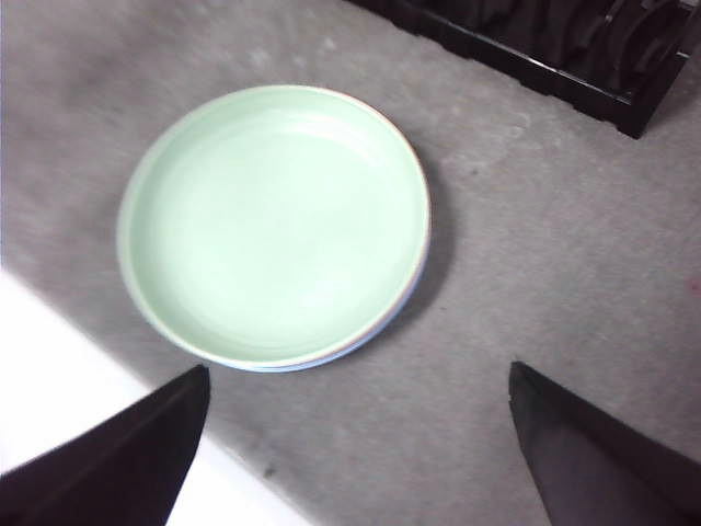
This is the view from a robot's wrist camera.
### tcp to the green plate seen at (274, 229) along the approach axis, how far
The remaining forward travel before the fingers are even with the green plate seen at (274, 229) is 0.235 metres.

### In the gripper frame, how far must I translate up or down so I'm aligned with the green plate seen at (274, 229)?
For the arm to point straight at the green plate seen at (274, 229), its up/down shift in gripper coordinates is 0.035 metres down.

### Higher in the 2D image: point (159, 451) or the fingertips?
In the 2D image, the fingertips appear higher than point (159, 451).

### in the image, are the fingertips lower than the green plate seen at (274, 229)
Yes.

